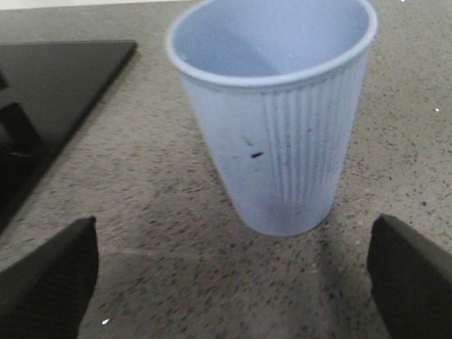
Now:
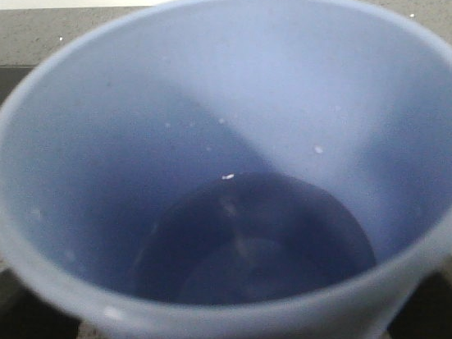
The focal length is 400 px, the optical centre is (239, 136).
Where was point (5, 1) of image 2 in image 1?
out of view
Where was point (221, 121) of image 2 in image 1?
[248, 48]
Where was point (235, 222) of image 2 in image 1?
hidden
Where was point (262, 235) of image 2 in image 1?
hidden
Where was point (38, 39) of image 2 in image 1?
[120, 25]
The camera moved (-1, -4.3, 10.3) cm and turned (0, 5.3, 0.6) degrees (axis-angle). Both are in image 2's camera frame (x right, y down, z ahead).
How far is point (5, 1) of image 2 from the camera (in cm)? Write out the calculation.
In image 1: out of view, so can't triangulate
Estimated depth ~ 37.2 cm
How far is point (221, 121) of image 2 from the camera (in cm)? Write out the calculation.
In image 1: (248, 48)
Lens distortion: small
Corrected for the turn = (248, 48) rotated by (0, -5.3, -0.6) degrees = (210, 48)
Disparity in y = 48 - 121 = -73 px
Pixels from centre = 48 - 136 = -88 px
Depth = (focal length * move down - pixels from centre * move ahead) / disparity = (400 * (-4.3) - (-88) * 10.3) / (-73) = (-1720 - (-906.4)) / (-73) = -813.6 / (-73) = 11.1 cm
